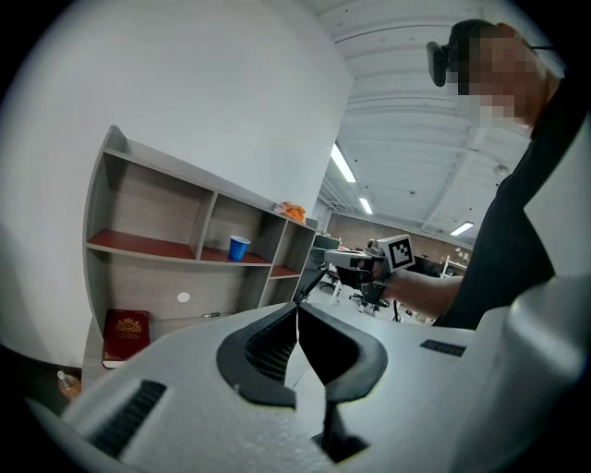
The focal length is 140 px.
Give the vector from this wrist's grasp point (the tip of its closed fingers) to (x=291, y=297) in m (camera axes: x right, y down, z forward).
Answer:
(-0.036, 0.327, 0.692)

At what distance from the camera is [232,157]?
459mm

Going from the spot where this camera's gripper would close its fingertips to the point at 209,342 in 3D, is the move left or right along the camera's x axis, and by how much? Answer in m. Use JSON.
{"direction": "left", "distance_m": 0.052}

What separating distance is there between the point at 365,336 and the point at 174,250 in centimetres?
48.1

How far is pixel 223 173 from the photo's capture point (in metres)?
0.45

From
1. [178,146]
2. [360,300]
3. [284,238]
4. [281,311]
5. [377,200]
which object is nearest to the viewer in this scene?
[281,311]

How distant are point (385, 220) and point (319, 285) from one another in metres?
3.50

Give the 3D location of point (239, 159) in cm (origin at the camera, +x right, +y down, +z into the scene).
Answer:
(-21.9, -29.2, 48.2)

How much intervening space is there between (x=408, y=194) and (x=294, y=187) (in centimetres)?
342.2

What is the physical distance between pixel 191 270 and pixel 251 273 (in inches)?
11.03

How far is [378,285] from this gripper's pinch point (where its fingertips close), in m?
0.23

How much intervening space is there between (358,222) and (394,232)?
4.711 ft

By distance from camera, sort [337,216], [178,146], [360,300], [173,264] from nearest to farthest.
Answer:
1. [178,146]
2. [173,264]
3. [360,300]
4. [337,216]

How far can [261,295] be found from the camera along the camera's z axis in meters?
0.59

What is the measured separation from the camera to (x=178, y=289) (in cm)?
42.2

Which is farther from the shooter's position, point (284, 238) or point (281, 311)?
point (284, 238)

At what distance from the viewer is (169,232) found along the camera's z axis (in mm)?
365

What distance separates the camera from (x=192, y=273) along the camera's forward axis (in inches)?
17.99

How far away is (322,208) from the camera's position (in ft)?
16.25

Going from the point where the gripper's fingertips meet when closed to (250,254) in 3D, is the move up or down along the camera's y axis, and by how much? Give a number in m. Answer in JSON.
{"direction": "down", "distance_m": 0.038}

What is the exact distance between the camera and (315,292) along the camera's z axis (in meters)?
3.11

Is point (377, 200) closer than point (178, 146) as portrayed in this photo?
No

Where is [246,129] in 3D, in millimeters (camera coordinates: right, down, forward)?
(-196, -413, 457)

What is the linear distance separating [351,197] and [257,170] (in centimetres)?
446.3

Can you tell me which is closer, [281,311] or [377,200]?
[281,311]

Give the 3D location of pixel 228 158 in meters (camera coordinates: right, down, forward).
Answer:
(-0.249, -0.282, 0.450)

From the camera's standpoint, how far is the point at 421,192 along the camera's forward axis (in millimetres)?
2415
